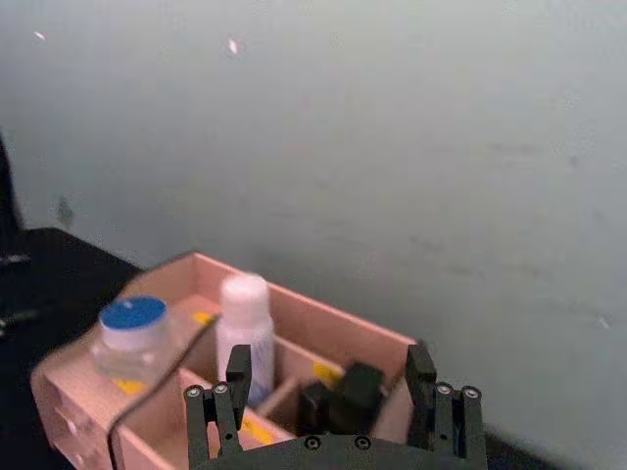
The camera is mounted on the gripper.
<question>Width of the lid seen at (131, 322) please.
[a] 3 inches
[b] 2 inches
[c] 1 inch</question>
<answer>[b]</answer>
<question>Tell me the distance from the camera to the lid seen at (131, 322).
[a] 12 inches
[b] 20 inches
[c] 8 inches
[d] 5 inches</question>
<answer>[a]</answer>
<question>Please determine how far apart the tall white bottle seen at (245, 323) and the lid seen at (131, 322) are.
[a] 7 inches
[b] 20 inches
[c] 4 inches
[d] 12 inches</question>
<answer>[c]</answer>
